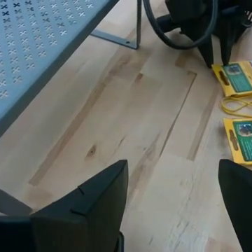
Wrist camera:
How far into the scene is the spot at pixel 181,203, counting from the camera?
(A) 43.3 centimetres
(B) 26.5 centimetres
(B)

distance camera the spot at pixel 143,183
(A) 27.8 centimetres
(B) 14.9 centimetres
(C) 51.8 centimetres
(A)

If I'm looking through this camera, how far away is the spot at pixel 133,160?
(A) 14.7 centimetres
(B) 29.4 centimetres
(B)

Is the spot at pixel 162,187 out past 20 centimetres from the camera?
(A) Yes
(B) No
(A)

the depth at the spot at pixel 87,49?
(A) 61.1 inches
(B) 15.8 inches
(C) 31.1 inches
(B)

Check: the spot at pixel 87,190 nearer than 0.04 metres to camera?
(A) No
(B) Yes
(A)

